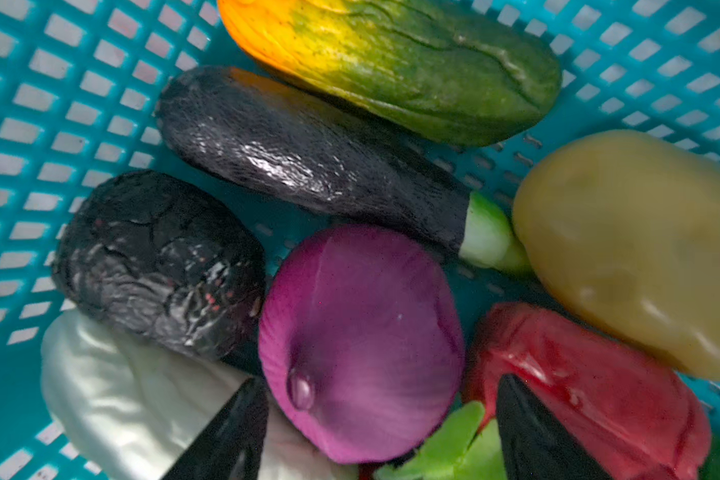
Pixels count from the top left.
Is the purple onion's width under 10 cm?
A. No
B. Yes
B

